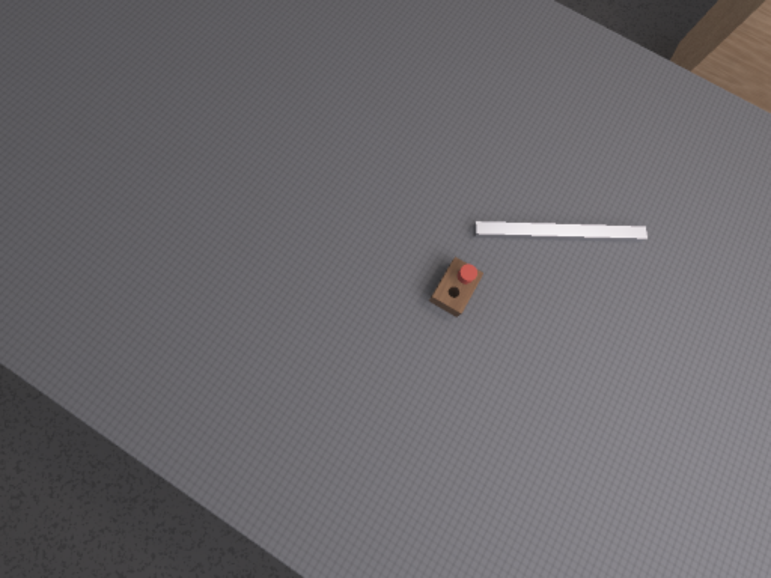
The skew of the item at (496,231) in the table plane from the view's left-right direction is 1°.
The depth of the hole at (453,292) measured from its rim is 1.0 in.
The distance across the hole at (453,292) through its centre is 0.6 in.
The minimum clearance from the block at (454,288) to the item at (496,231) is 2.0 in.
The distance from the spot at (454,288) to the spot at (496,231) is 4.2 in.
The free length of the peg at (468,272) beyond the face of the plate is 0.7 in.
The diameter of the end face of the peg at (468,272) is 0.8 in.
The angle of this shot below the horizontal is 76°.
